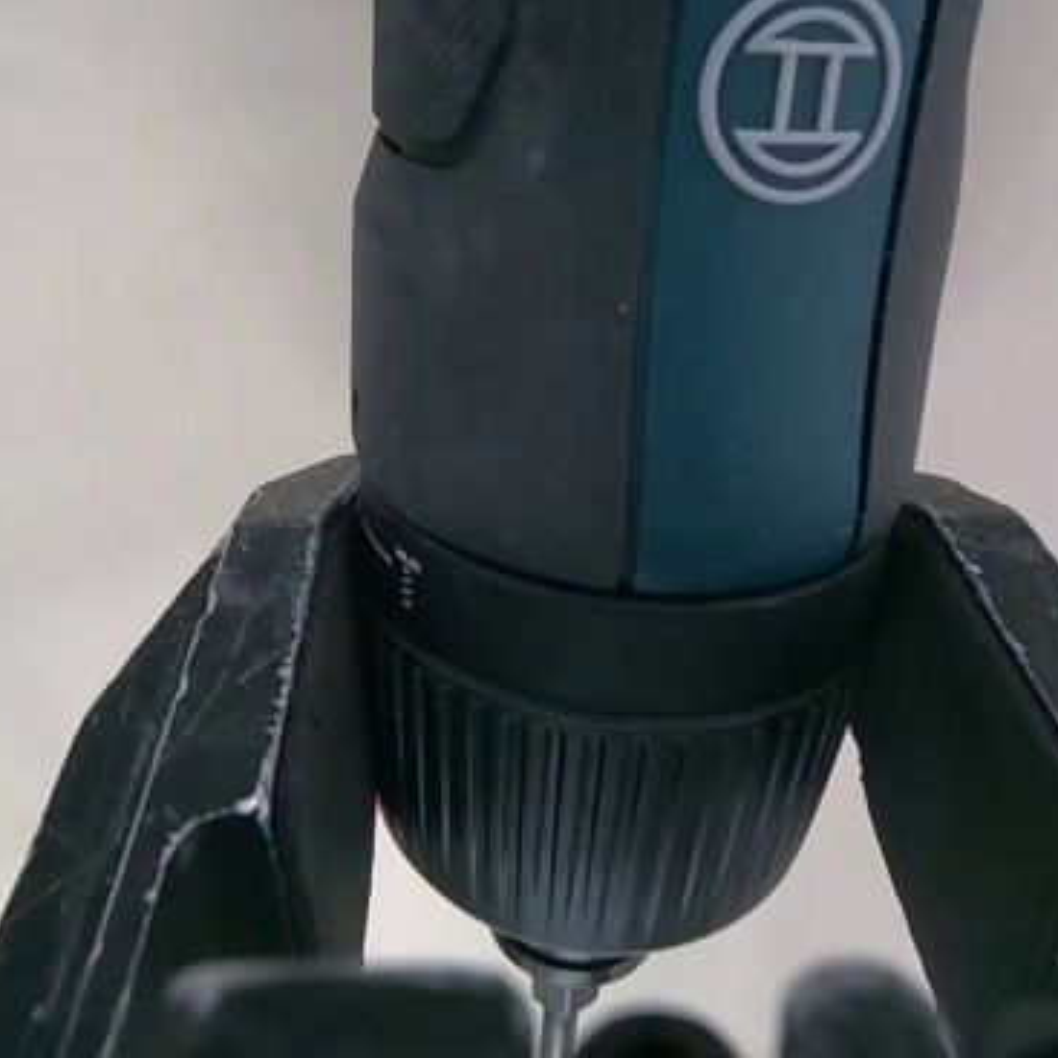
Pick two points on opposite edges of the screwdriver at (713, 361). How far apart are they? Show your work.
True span ≈ 3.7 cm
Endpoints: (355, 344), (928, 372)
Span in the image = √((928 - 355)² + (372 - 344)²) = 574 px
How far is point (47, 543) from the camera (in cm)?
11.6
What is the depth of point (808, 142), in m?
0.063
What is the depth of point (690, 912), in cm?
8.2
